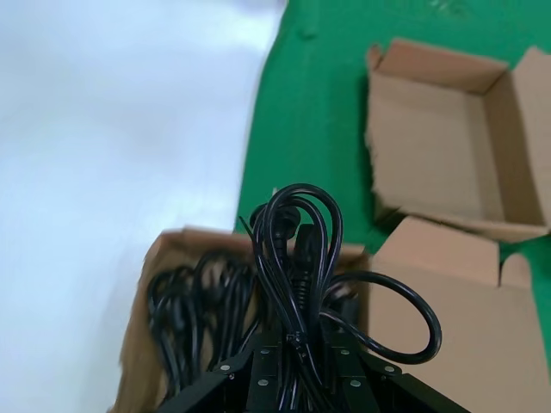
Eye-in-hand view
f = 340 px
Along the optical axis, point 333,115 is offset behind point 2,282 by 5.1 inches.
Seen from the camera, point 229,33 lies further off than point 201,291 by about 6.1 inches.
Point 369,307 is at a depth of 12.4 inches.
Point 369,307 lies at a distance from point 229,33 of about 16.2 inches.
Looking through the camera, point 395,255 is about 13.4 inches away.
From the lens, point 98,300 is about 13.1 inches away.
